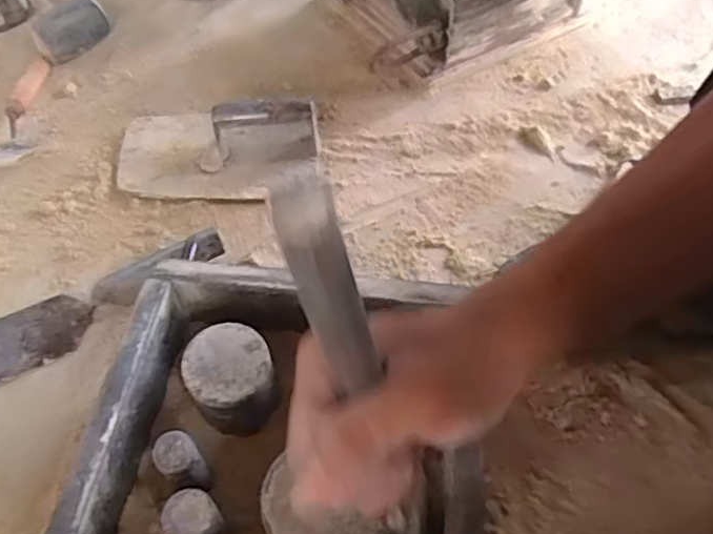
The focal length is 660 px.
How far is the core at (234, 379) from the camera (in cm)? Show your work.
Endpoints: (228, 322), (228, 434)
Physical span ≈ 7.8 cm
Span in the image = 434 - 322 = 112 px
Distance = focal length · physical span / span in the image = 660 · 7.8 / 112 = 46.0 cm
